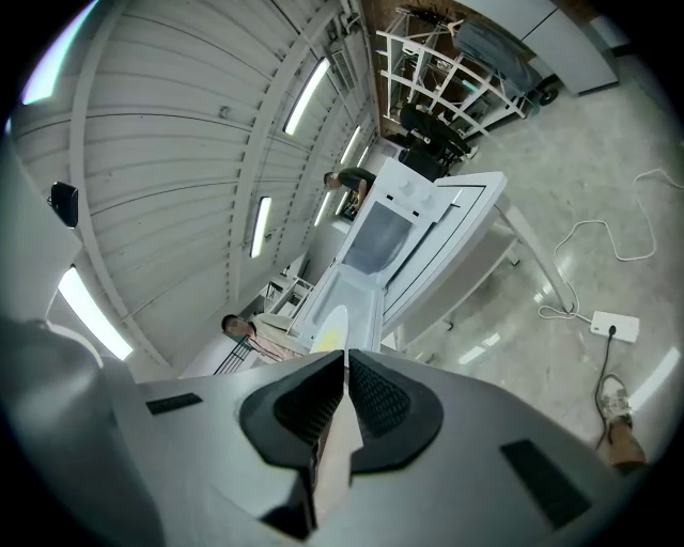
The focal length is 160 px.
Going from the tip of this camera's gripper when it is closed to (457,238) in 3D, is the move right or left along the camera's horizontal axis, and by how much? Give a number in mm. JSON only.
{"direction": "right", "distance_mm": 295}

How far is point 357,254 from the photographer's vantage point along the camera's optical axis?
0.738 m

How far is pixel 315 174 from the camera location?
12.318ft

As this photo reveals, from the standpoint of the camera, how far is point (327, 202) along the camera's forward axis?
13.691 ft

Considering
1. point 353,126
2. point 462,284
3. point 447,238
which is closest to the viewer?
point 447,238

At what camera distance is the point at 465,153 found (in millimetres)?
2081

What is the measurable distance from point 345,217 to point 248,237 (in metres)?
2.494

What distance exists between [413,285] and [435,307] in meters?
0.233

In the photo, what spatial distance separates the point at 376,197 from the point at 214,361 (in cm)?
441.0

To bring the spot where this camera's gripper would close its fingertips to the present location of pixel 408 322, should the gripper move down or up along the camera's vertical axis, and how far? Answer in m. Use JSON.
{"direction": "down", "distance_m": 0.188}

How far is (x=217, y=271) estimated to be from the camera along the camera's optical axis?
7.863ft

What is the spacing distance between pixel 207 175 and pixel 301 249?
314.8cm

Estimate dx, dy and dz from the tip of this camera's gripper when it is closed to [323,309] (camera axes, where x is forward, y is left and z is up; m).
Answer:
(0.335, 0.050, -0.051)

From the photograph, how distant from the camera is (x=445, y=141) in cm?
208.7

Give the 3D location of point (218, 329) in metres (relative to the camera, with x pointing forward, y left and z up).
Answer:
(2.798, 2.634, -1.216)

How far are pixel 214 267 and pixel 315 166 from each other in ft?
10.443

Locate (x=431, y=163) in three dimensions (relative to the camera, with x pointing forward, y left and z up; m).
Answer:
(1.927, -1.278, 1.579)

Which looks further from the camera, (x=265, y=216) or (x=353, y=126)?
(x=353, y=126)

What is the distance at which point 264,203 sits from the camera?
218.8 cm

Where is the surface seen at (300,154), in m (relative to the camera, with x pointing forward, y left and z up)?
(2.831, 0.877, 2.420)

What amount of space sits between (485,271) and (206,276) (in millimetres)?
3212

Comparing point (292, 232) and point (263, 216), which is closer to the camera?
point (263, 216)

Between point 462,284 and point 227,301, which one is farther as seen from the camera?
point 227,301

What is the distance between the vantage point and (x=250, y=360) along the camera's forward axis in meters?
2.919

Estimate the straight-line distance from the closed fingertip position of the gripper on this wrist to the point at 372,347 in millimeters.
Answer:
344

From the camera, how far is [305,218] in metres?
4.308

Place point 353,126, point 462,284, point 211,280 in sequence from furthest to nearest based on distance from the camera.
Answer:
point 353,126 → point 211,280 → point 462,284
